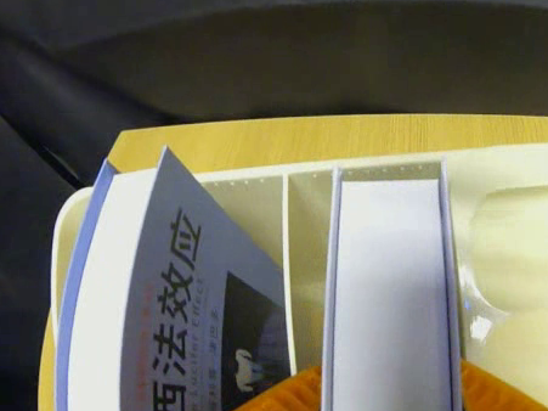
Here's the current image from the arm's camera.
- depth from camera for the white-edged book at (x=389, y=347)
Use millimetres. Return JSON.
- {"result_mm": 109}
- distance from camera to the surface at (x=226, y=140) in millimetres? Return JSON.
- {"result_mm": 490}
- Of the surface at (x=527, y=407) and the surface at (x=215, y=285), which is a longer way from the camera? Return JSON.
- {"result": "surface at (x=215, y=285)"}
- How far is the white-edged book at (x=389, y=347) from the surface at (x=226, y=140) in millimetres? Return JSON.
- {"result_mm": 419}
